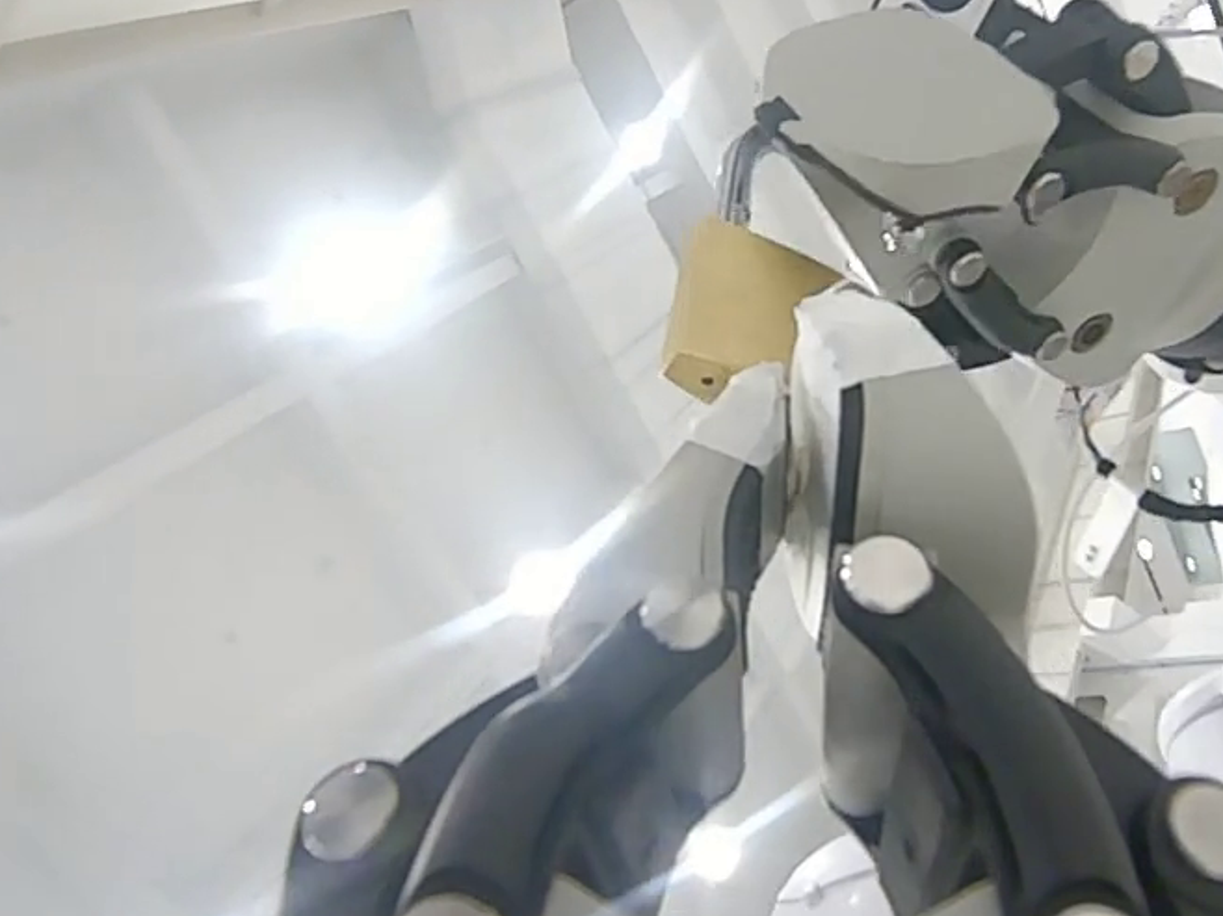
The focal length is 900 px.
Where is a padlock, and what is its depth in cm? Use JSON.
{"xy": [744, 311], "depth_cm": 16.8}
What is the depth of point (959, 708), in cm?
7.9
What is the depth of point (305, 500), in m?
3.156
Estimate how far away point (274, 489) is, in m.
3.087
